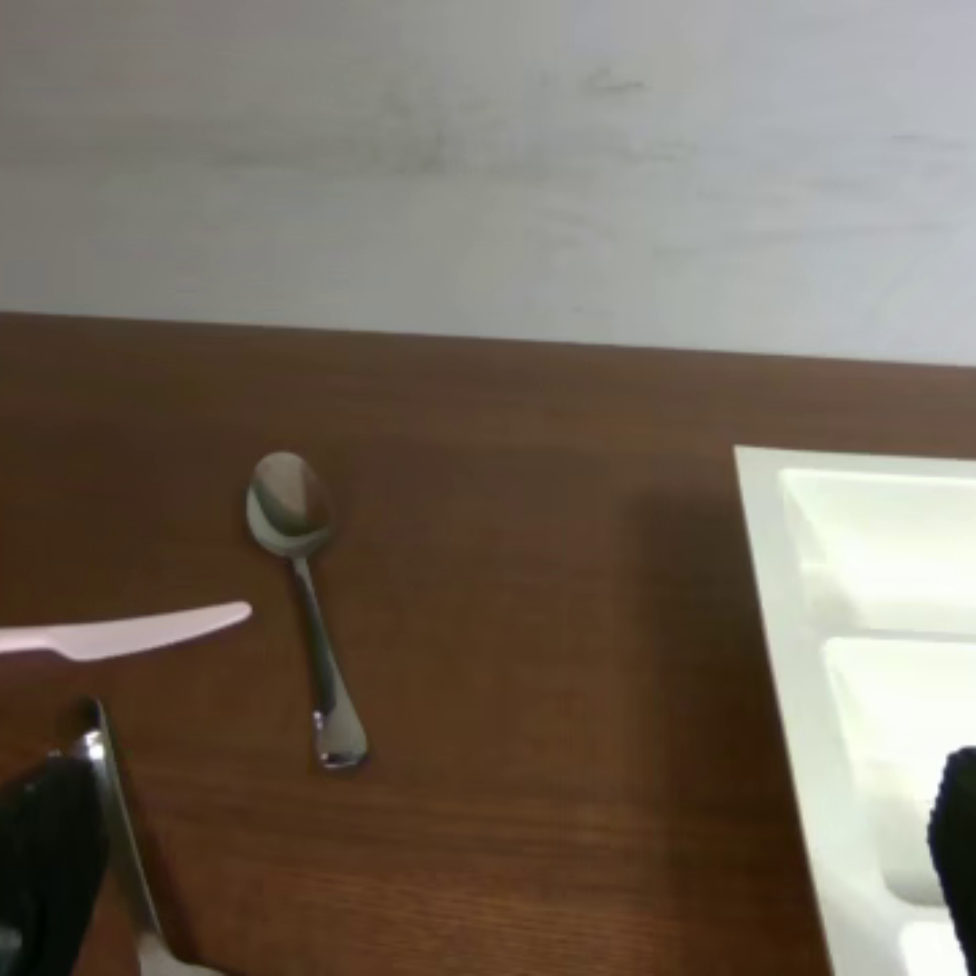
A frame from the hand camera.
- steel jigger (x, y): no steel jigger in view
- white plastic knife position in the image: column 23, row 643
